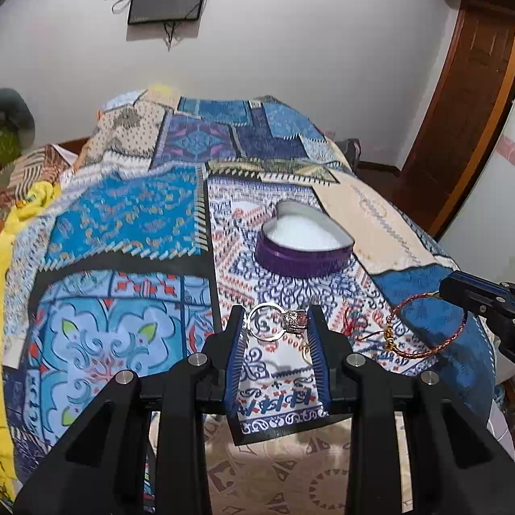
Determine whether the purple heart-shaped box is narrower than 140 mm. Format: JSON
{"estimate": true}

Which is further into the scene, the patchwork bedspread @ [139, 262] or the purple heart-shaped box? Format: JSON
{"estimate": "purple heart-shaped box"}

